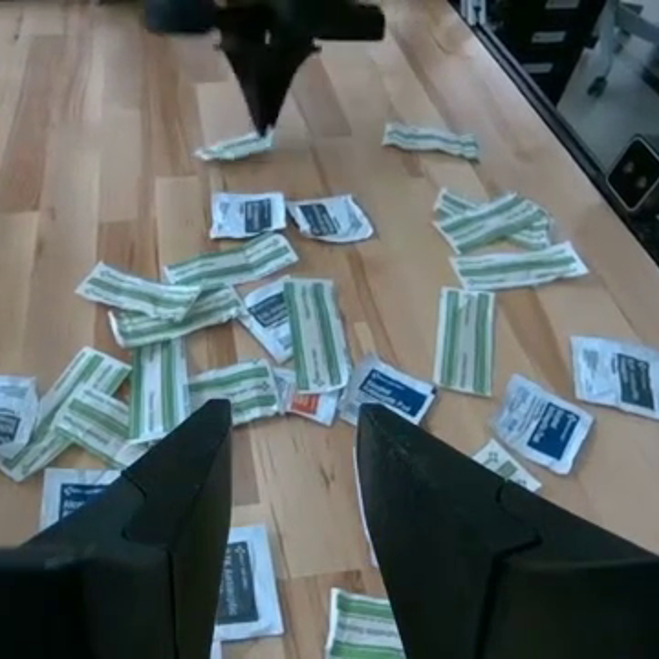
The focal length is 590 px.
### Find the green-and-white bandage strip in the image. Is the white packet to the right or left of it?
right

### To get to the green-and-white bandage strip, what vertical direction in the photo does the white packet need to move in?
up

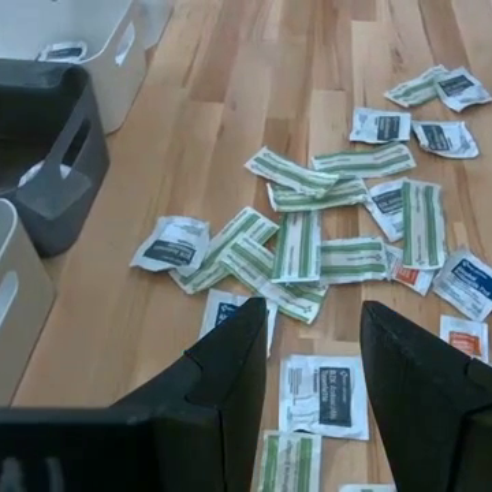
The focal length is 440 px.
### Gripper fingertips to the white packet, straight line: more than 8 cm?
Yes.

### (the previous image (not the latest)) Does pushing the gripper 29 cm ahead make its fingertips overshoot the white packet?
Yes.

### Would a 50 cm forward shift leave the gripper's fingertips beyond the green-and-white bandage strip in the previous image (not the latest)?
Yes.

